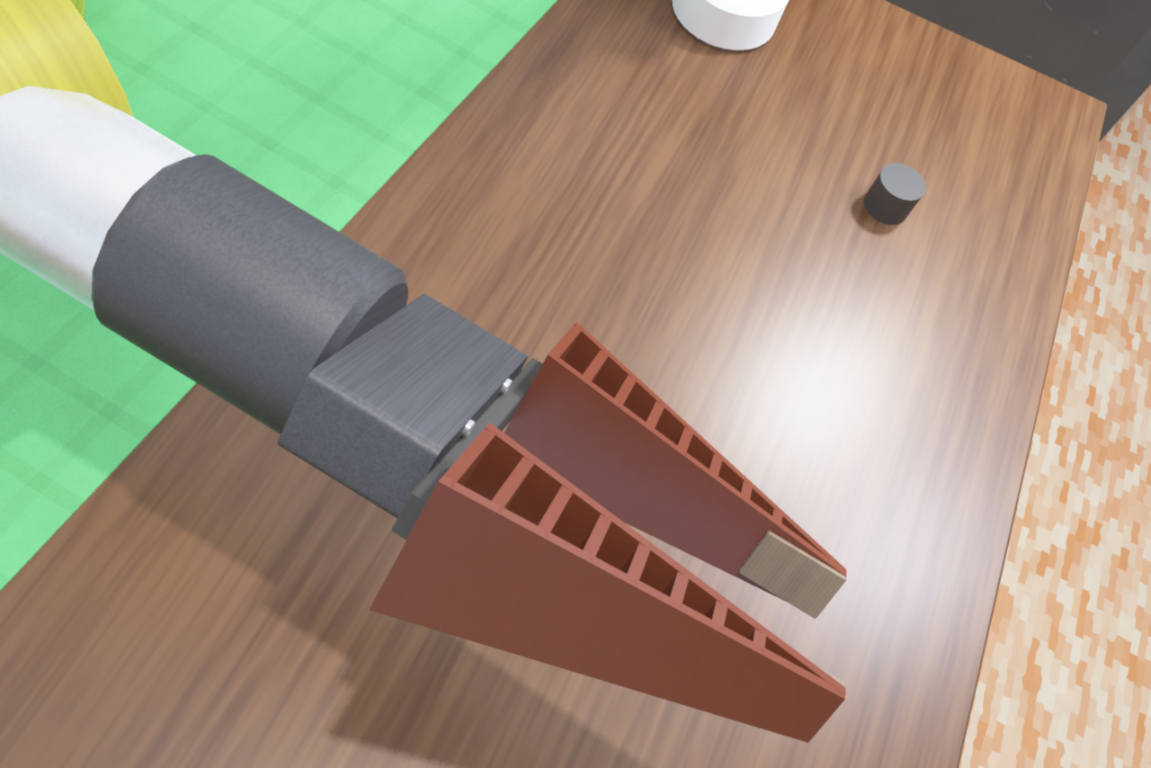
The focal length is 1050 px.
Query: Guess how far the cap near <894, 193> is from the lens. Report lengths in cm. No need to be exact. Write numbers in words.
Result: Sixty centimetres.
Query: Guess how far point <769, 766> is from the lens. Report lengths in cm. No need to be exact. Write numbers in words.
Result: Forty-five centimetres.
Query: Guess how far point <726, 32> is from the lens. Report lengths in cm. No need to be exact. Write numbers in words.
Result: Sixty-five centimetres.
